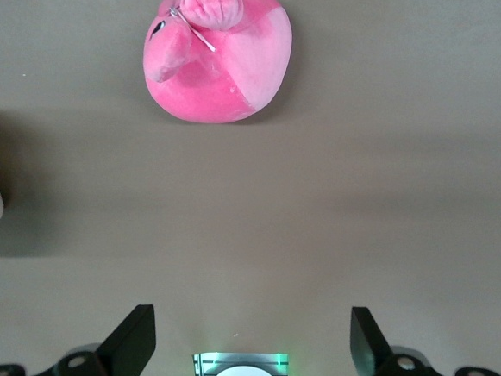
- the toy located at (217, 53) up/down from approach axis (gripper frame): up 178 mm
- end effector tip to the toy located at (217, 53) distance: 262 mm
